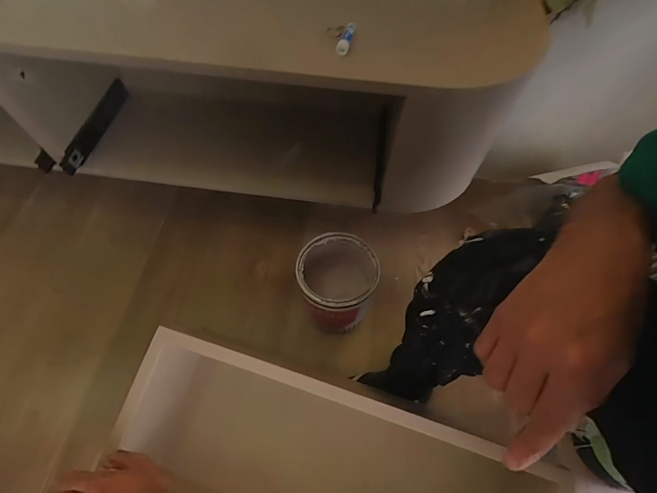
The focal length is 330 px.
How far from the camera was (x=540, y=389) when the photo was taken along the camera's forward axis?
22.6 centimetres

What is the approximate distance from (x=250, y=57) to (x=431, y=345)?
71.6cm

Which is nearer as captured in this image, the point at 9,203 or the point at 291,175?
the point at 291,175

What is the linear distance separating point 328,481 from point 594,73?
1048 millimetres

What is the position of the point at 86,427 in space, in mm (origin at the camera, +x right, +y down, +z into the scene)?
(-541, 403, 741)

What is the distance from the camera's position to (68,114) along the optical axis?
0.646m

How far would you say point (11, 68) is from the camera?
0.564 m

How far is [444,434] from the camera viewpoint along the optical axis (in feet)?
1.537

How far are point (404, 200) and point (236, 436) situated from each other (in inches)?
22.58

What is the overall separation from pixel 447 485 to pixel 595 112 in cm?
96.6

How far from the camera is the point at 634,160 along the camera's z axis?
0.344m

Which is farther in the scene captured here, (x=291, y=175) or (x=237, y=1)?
(x=291, y=175)

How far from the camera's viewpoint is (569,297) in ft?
0.756

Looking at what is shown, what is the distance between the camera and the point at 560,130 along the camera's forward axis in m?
0.910

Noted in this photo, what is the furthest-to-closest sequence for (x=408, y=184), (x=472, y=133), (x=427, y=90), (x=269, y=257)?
(x=269, y=257), (x=408, y=184), (x=472, y=133), (x=427, y=90)

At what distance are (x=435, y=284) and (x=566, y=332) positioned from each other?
0.584ft

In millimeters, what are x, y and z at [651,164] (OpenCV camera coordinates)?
(314, -80, 322)

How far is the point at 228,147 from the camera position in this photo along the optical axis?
77.7 cm

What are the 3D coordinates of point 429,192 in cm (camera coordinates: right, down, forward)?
(21.2, -11.3, 69.4)

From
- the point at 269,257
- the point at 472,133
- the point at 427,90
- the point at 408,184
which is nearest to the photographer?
the point at 427,90

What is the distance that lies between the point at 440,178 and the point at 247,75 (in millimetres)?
405

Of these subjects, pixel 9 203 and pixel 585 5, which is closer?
pixel 585 5

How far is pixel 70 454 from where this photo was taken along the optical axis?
2.340 ft
